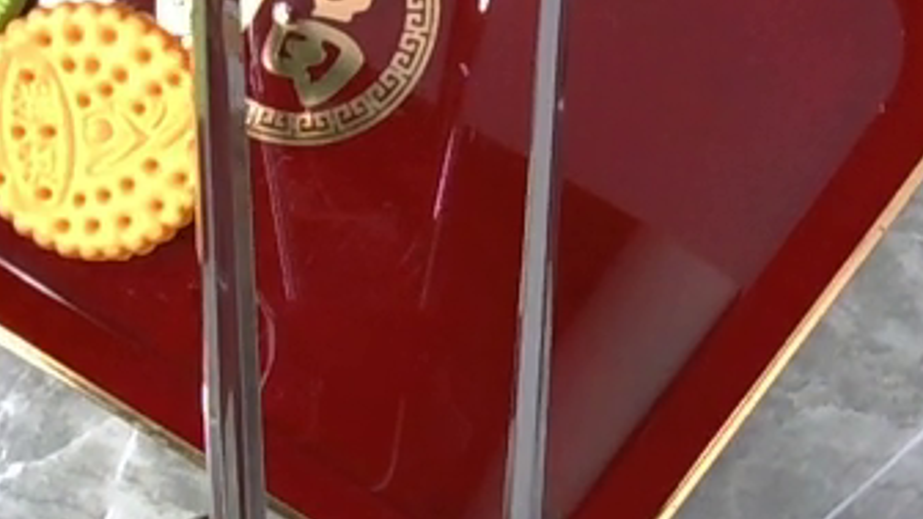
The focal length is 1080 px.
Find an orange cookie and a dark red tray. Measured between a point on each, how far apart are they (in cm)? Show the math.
Orange cookie: pixel (78, 113), depth ≈ 20.2 cm
Dark red tray: pixel (781, 4), depth ≈ 21.8 cm
Difference in the image plane ≈ 14.0 cm
Depth difference = 21.8 - 20.2 = 1.6 cm
Straight-line distance = √(difference in the image plane² + depth difference²) = √(14.0² + 1.6²) = 14.1 cm
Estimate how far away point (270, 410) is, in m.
0.229
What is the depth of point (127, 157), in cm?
20.4
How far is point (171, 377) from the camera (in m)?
0.225
